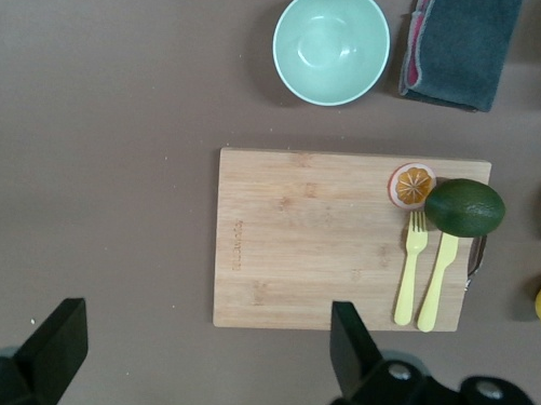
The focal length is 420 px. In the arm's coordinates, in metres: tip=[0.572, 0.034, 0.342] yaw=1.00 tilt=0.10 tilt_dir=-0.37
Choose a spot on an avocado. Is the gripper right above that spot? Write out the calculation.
Avocado: at (464, 207)
Where the gripper would land: (221, 148)
Gap right in the image ≈ 0.264 m
Gap up in the image ≈ -0.059 m
Image right, in the arm's axes = (cos(yaw), sin(yaw)) = (cos(1.00), sin(1.00)) = (0.540, 0.841)
Image up, in the arm's axes = (-sin(yaw), cos(yaw)) = (-0.841, 0.540)
Move = gap right * image right + gap up * image up = 0.264 * (0.540, 0.841) + (-0.059) * (-0.841, 0.540) = (0.192, 0.190) m
Target = tip + move = (0.572, 0.034) + (0.192, 0.190) = (0.764, 0.224) m
Distance to move = sqrt(0.192^2 + 0.190^2) = 0.270 m
Lined up (within 0.02 m)? 0.270 >= 0.02, so no
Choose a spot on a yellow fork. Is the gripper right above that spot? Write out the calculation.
Yellow fork: at (410, 265)
Where the gripper would land: (221, 148)
Gap right in the image ≈ 0.236 m
Gap up in the image ≈ -0.154 m
Image right, in the arm's axes = (cos(yaw), sin(yaw)) = (cos(1.00), sin(1.00)) = (0.540, 0.841)
Image up, in the arm's axes = (-sin(yaw), cos(yaw)) = (-0.841, 0.540)
Move = gap right * image right + gap up * image up = 0.236 * (0.540, 0.841) + (-0.154) * (-0.841, 0.540) = (0.257, 0.115) m
Target = tip + move = (0.572, 0.034) + (0.257, 0.115) = (0.829, 0.149) m
Distance to move = sqrt(0.257^2 + 0.115^2) = 0.282 m
Lined up (within 0.02 m)? 0.282 >= 0.02, so no
